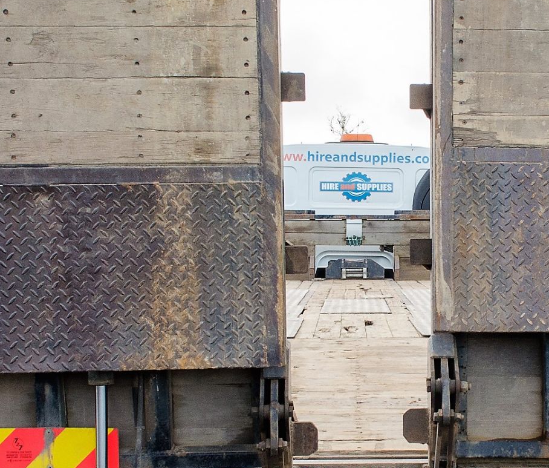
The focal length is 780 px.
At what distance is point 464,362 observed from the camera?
2717 millimetres

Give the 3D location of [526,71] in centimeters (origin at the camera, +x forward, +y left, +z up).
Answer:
(262, -87, 56)

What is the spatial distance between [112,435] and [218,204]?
0.88 meters

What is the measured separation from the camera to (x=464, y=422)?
2724mm

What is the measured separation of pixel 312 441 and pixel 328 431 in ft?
1.58

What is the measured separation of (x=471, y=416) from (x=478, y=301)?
45 centimetres

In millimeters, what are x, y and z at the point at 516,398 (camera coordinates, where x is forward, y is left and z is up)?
(2740, -873, -596)

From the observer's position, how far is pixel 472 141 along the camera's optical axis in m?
2.63

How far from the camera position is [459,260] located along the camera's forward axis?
102 inches

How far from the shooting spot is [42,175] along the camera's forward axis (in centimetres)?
272

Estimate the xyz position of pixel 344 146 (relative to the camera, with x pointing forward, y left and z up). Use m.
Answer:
(9.85, -0.90, 1.10)

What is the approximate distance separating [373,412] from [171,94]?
166 centimetres

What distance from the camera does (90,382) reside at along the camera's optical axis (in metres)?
2.71

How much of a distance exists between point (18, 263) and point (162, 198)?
52 cm

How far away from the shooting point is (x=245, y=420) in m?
2.81

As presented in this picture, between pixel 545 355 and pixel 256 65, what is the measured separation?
1433mm

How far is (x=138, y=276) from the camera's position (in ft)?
8.79

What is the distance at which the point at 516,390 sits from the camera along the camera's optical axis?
2.74m
